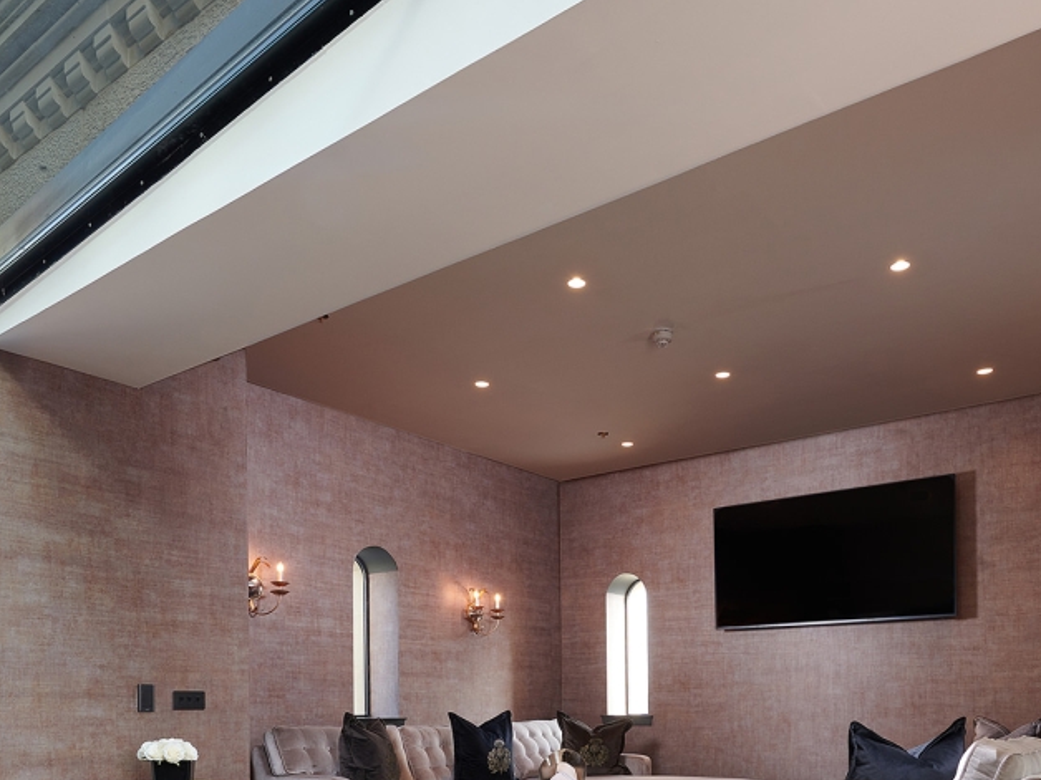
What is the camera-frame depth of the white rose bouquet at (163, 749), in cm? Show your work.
Edges: (136, 751), (198, 751)
True span across the view ≈ 25.6 cm
Span in pixels = 198 - 136 = 62 px
Focal length ≈ 1100 px
Distance = focal length * true span / span in pixels = 1100 * 25.6 / 62 = 454.2 cm
